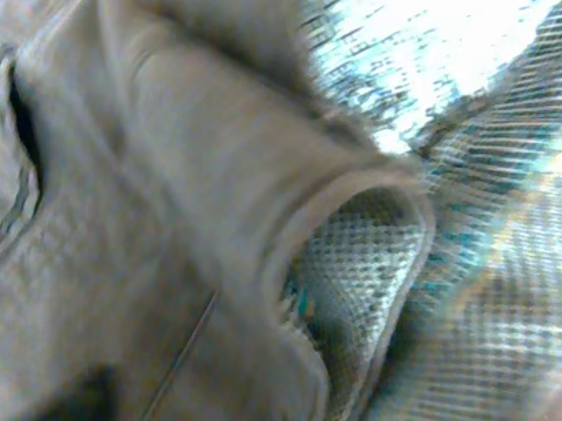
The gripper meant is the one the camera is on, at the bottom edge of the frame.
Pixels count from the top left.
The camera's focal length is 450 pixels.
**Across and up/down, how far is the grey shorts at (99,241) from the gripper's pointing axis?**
0.04m left and 0.02m up

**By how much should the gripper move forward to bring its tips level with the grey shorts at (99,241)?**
0.04m

